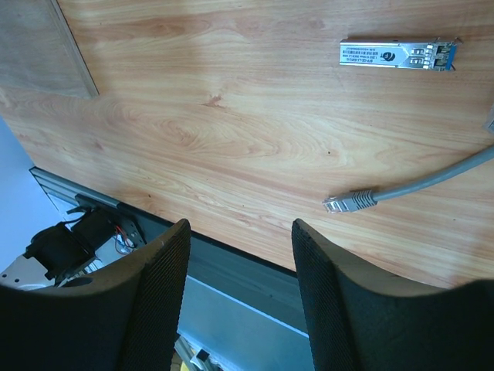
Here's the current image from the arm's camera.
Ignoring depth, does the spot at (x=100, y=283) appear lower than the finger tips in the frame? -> Yes
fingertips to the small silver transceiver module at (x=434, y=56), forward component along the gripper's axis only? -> 6.2 cm
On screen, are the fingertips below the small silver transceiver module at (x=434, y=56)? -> Yes
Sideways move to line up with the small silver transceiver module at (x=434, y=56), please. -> Right: 9.6 cm
